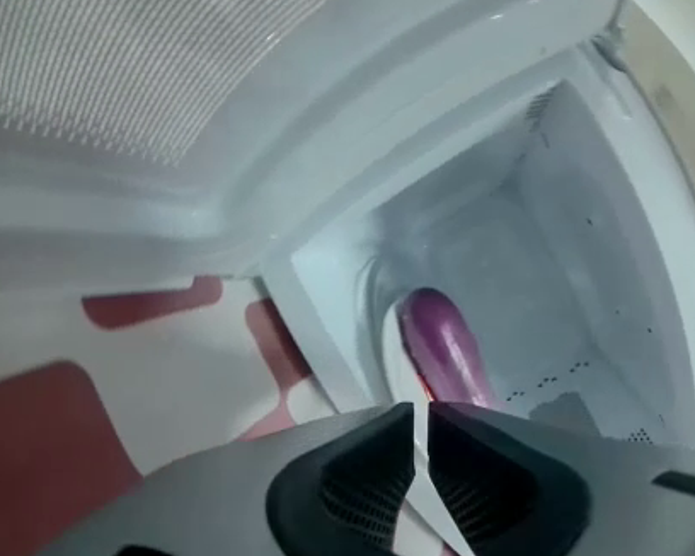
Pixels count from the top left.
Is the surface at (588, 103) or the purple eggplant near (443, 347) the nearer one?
the surface at (588, 103)
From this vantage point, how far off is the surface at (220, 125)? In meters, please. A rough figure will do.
0.08 meters
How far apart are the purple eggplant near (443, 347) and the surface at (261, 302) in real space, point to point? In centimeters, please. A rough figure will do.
13 centimeters
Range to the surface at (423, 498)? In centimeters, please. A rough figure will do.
15 centimeters
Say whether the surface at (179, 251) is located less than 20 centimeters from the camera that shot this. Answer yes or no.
yes
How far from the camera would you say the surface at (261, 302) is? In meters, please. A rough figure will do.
0.19 meters
